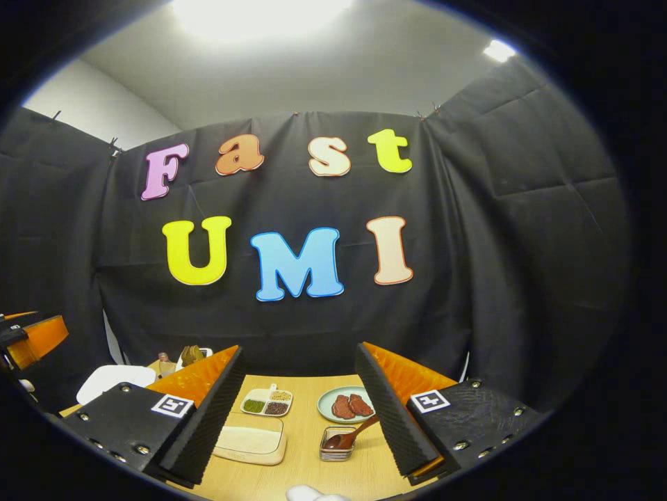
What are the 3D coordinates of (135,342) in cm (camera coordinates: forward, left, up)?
(69.1, 94.8, -52.0)

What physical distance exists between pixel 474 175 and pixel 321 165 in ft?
2.297

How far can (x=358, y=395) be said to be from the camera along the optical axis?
0.575m

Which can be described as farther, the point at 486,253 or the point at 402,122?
the point at 402,122

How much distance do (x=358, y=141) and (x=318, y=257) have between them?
671mm

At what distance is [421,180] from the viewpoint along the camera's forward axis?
0.977 meters

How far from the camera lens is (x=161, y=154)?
81.6 centimetres

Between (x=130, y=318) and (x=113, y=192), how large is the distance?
76.0cm

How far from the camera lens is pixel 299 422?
17.79 inches

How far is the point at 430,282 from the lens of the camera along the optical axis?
0.904m

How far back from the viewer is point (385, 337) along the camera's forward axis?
85.8 cm

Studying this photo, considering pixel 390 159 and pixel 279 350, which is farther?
pixel 390 159

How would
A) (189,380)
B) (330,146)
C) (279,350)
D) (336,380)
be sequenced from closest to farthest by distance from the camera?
1. (189,380)
2. (336,380)
3. (279,350)
4. (330,146)

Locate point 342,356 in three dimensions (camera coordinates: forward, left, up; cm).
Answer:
(84.2, -5.1, -49.6)

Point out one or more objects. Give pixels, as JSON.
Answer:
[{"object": "table", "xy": [306, 465]}, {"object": "rice tray", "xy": [253, 443]}, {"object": "small clear holder", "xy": [336, 446]}]

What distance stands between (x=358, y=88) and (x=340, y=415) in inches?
83.19

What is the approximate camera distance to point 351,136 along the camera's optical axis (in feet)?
3.228

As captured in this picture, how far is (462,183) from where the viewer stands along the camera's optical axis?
2.952 feet
